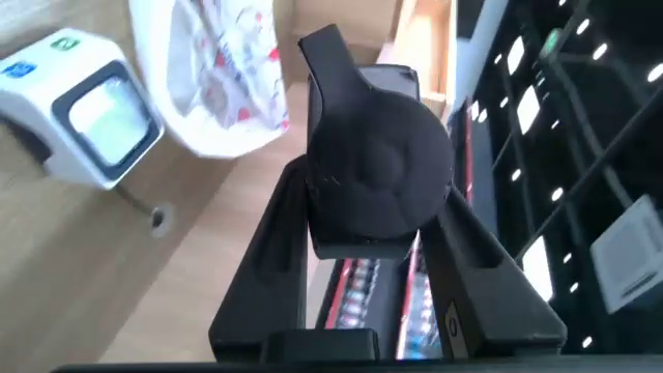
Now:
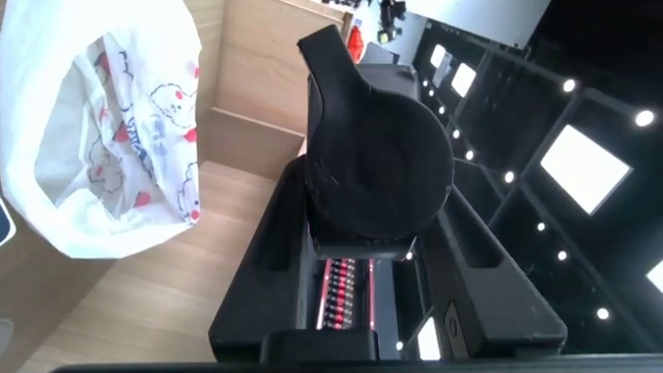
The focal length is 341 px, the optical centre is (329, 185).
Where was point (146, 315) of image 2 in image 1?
[258, 207]
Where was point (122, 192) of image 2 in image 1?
[228, 109]
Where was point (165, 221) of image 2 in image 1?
[262, 130]
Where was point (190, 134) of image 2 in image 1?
[273, 53]
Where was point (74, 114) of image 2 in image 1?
[183, 46]
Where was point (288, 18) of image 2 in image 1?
out of view
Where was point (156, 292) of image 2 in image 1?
[264, 191]
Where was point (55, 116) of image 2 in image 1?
[172, 49]
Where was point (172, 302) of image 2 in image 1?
hidden
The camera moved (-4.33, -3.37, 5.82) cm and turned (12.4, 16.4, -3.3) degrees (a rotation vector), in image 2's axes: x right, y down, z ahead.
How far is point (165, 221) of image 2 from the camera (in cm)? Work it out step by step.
Match in image 1: (262, 130)
Lens distortion: small
Corrected for the turn = (262, 130) rotated by (-12.4, -16.4, 3.3) degrees = (154, 196)
Shift in y = 196 - 221 = -25 px
Pixels from centre = 196 - 185 = 11 px
Depth = (focal length * move down - pixels from centre * move ahead) / shift = (341 * (-3.37) - 11 * 5.82) / (-25) = (-1149.17 - 64.02) / (-25) = -1213.19 / (-25) = 48.5 cm
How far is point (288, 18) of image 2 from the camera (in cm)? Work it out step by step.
Match in image 1: out of view, so can't triangulate
Estimated depth: about 72.6 cm
